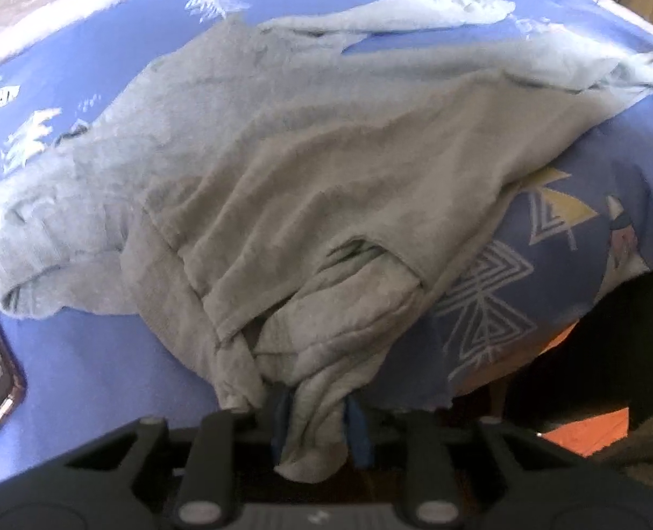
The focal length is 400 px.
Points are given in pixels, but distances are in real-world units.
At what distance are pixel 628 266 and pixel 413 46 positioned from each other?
0.319 metres

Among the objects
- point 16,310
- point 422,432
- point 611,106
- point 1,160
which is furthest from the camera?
point 1,160

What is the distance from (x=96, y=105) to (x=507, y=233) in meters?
0.447

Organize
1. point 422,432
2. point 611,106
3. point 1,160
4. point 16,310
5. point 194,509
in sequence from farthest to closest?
point 1,160, point 611,106, point 16,310, point 422,432, point 194,509

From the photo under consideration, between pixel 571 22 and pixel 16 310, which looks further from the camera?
pixel 571 22

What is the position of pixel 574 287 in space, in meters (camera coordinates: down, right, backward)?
(0.011, 0.159, -0.223)

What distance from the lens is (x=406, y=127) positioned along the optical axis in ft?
0.851

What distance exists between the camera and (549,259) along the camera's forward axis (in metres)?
0.219

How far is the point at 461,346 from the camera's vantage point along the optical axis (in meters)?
0.204

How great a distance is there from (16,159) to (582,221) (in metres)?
0.549

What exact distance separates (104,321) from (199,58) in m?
0.257

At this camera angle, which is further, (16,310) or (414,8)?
(414,8)

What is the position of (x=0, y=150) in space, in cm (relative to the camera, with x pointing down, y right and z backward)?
(-16.1, -41.5, -37.5)

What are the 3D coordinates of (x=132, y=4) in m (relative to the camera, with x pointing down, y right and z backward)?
(-0.561, -0.397, -0.640)

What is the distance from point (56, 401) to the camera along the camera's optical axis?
0.187m

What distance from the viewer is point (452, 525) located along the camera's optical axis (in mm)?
53

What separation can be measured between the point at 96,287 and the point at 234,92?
0.632 feet

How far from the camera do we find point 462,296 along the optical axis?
0.206 m

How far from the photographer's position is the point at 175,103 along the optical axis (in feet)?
1.001

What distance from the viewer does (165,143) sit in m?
0.279

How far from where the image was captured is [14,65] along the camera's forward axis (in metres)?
0.582

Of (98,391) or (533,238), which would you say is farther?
(533,238)

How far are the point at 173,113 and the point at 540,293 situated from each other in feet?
0.985
